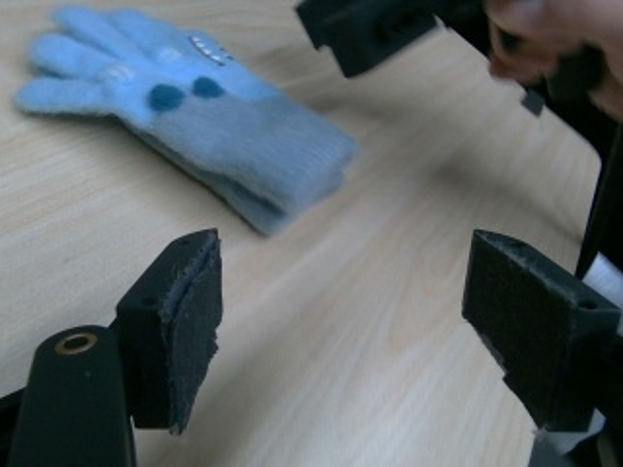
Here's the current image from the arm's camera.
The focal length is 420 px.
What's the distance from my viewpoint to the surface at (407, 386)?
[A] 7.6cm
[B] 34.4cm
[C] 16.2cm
C
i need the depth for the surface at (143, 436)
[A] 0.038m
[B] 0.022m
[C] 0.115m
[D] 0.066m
C
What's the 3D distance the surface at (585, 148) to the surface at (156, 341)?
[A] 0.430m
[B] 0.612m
A
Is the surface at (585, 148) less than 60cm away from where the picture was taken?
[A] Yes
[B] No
A
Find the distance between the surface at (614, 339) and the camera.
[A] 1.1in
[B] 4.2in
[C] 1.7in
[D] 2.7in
D
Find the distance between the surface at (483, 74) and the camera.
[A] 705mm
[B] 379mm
B
